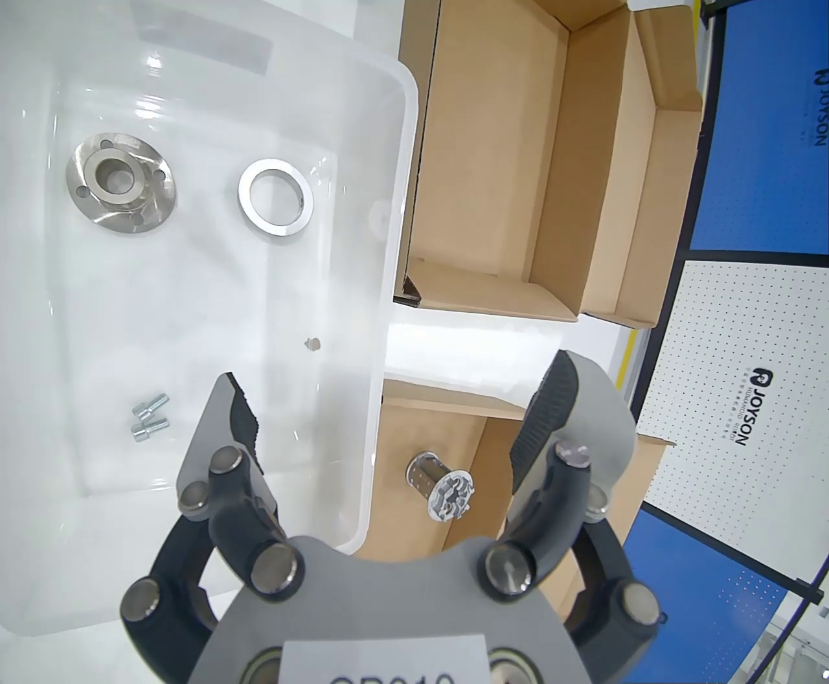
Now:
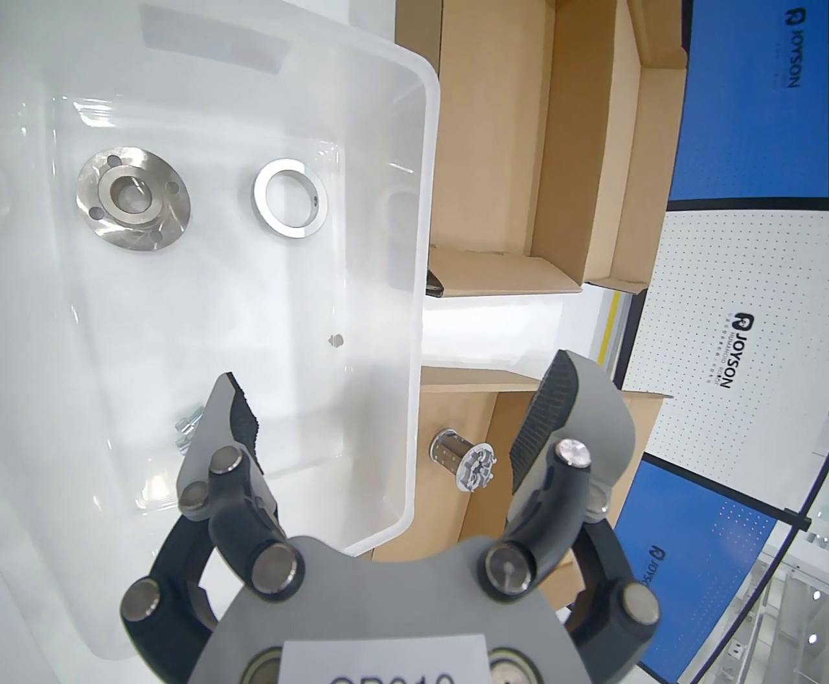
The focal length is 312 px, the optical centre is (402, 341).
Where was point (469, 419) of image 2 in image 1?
[453, 445]
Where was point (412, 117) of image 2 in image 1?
[392, 121]
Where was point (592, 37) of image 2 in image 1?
[601, 69]
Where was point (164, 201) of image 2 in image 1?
[149, 186]
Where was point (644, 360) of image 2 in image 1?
[657, 409]
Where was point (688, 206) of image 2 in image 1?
[709, 256]
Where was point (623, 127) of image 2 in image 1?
[634, 163]
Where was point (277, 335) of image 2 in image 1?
[250, 332]
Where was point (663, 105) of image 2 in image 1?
[677, 144]
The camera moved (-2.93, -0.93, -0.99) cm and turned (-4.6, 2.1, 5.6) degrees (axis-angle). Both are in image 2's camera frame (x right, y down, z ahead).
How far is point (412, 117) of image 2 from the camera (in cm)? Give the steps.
Same point in image 1: (392, 121)
Lens distortion: too large to triangulate
Depth ≈ 16.3 cm
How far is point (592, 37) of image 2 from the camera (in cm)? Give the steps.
Same point in image 1: (601, 69)
Lens distortion: too large to triangulate
Depth ≈ 27.6 cm
